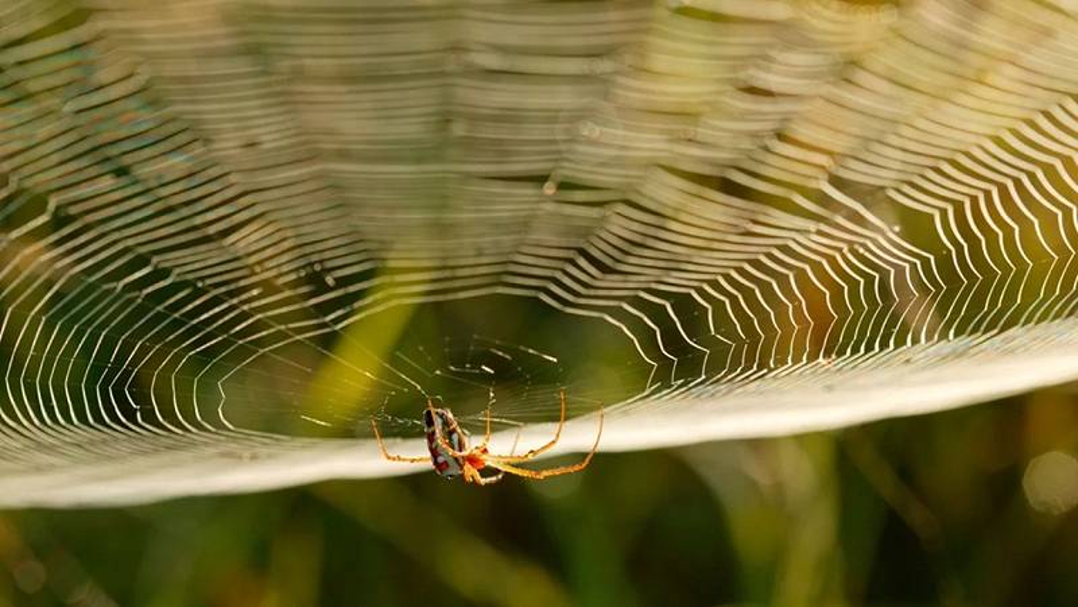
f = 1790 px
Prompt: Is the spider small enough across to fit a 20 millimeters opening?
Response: yes

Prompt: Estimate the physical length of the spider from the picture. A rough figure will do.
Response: 20 millimeters

